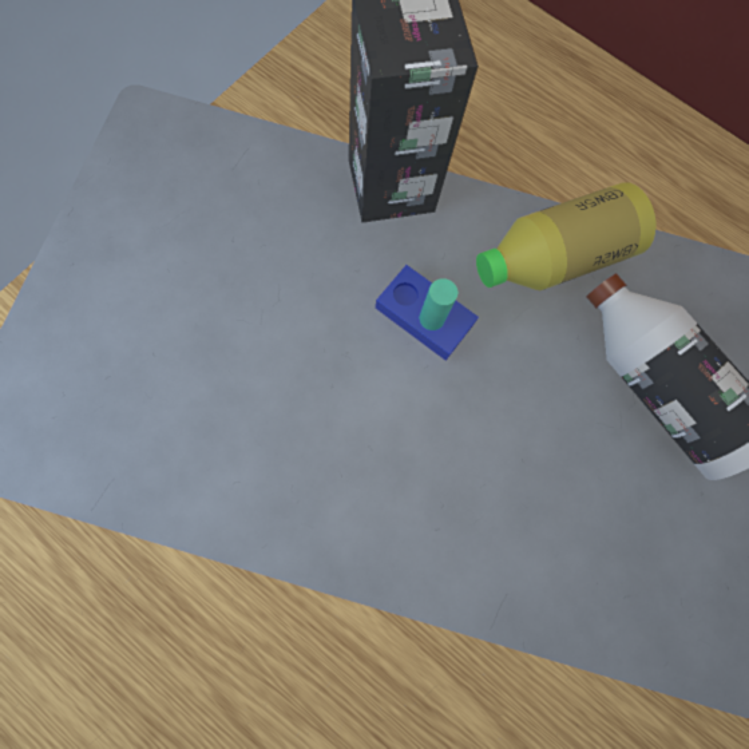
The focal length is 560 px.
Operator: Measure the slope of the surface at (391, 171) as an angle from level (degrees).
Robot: approx. 90 deg
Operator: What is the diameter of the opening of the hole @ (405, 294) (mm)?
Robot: approx. 21 millimetres
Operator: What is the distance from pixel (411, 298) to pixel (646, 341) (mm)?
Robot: approx. 187 millimetres
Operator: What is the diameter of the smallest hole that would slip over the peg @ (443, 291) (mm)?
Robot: approx. 21 millimetres
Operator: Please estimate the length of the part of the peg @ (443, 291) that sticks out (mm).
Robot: approx. 54 millimetres
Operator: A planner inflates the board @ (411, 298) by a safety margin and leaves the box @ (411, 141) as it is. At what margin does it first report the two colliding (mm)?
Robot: approx. 55 millimetres
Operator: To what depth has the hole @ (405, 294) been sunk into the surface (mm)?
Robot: approx. 6 millimetres
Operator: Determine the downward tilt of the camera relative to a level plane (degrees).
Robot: approx. 74 deg
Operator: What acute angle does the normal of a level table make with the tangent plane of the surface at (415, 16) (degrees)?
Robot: approx. 90 deg
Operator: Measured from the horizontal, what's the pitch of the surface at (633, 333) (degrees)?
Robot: approx. 52 deg
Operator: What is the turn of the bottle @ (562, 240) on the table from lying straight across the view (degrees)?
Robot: approx. 22 deg
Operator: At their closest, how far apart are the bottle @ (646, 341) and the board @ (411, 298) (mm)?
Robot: approx. 91 millimetres
